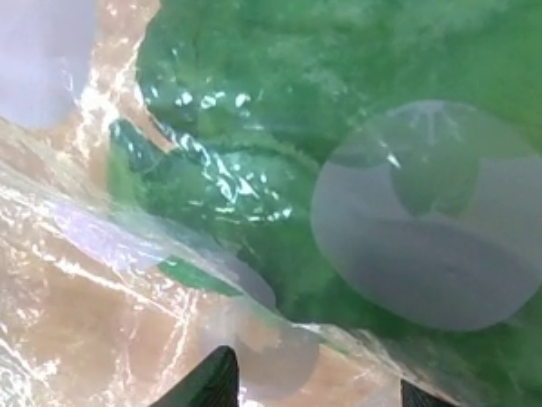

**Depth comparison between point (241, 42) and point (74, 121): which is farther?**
point (74, 121)

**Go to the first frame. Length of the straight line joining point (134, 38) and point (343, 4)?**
6 centimeters

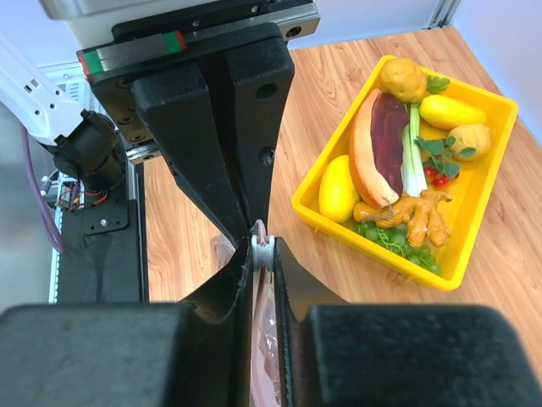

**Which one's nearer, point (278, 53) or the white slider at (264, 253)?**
point (278, 53)

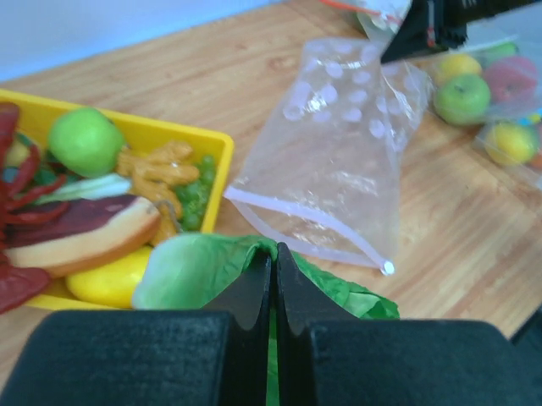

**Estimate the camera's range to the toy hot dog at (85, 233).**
32 centimeters

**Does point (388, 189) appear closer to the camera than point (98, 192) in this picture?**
no

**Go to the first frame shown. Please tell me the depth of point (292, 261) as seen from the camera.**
15 centimeters

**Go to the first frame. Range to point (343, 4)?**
14 centimeters

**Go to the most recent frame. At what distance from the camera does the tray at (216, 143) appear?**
43 centimeters

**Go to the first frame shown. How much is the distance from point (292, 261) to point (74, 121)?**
8 centimeters

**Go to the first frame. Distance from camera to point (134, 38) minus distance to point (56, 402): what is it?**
-6 centimeters

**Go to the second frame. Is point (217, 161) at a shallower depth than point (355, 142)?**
yes

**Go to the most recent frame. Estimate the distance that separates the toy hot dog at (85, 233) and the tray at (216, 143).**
19 centimeters

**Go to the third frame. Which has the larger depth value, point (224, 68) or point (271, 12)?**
point (271, 12)

